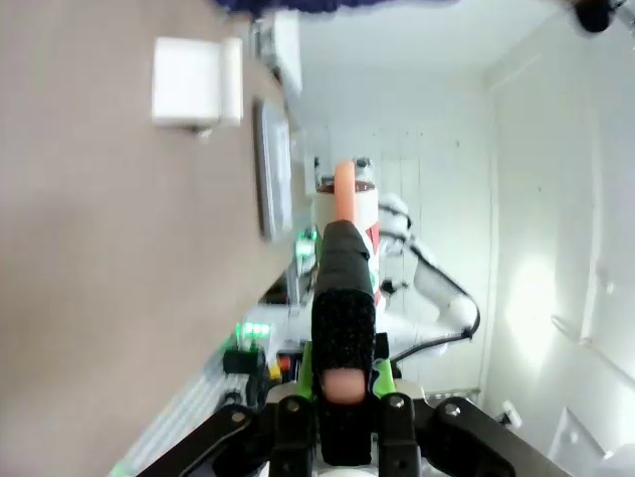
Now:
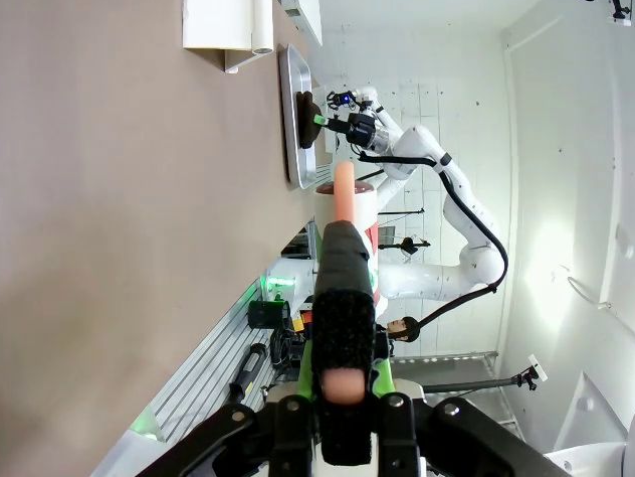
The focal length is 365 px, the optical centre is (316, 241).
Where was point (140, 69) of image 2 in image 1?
[110, 143]
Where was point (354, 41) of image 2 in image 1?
[336, 83]
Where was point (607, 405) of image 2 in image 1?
[590, 437]
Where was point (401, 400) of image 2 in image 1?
on the gripper
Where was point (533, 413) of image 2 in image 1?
hidden
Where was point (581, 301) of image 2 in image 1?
[562, 337]
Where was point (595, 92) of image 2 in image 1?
[574, 130]
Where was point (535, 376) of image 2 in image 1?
[508, 422]
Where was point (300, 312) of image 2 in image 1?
[277, 356]
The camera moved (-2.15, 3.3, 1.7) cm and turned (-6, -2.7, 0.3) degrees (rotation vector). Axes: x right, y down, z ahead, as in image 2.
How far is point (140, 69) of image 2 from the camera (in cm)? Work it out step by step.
In image 1: (110, 143)
Lens distortion: too large to triangulate
Depth ≈ 28.2 cm
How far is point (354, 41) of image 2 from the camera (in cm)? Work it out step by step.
In image 1: (336, 83)
Lens distortion: too large to triangulate
Depth ≈ 374.7 cm
